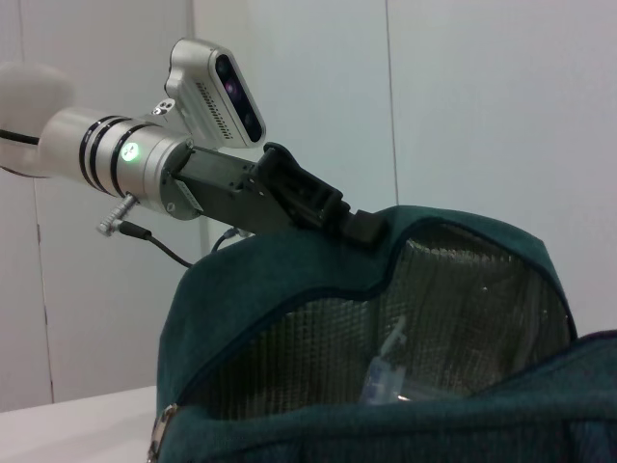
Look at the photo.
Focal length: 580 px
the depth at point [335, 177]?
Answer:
About 80.0 cm
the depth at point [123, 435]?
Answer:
About 61.1 cm
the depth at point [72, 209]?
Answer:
About 122.5 cm
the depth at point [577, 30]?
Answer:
About 45.6 cm
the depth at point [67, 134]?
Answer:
About 45.7 cm
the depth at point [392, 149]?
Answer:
About 67.7 cm
